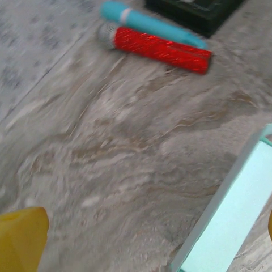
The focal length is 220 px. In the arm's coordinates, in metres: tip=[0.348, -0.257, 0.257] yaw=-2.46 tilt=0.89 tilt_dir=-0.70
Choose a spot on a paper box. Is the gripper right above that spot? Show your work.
Paper box: at (236, 207)
Spot straight below the gripper: (195, 231)
Error right in the picture ≈ 0.046 m
Error up in the picture ≈ 0.018 m
Picture right, in the arm's axes = (cos(yaw), sin(yaw)) = (cos(-2.46), sin(-2.46)) = (-0.777, -0.630)
Picture up, in the arm's axes = (-sin(yaw), cos(yaw)) = (0.630, -0.777)
Move = error right × picture right + error up × picture up = 0.046 × (-0.777, -0.630) + 0.018 × (0.630, -0.777) = (-0.024, -0.043) m
Goal = tip + move = (0.348, -0.257) + (-0.024, -0.043) = (0.324, -0.300) m
Length of the move = √((-0.024)² + (-0.043)²) = 0.049 m
Lined up (within 0.02 m)? 0.049 ≥ 0.02, so no
